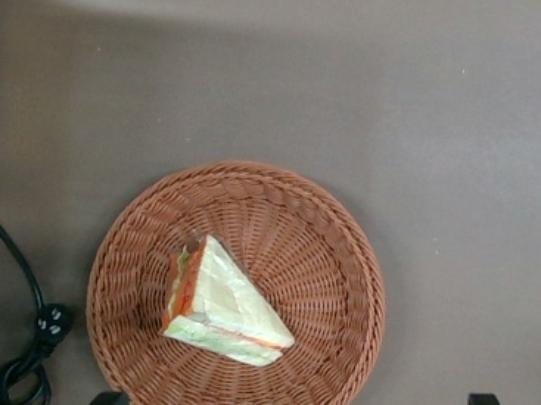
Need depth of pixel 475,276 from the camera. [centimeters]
60.4 centimeters
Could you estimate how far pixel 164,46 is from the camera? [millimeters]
618 millimeters
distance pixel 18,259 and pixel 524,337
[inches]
21.7 inches
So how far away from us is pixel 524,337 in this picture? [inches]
23.7 inches
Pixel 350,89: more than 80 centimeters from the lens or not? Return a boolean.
false
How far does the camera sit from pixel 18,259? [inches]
25.0 inches
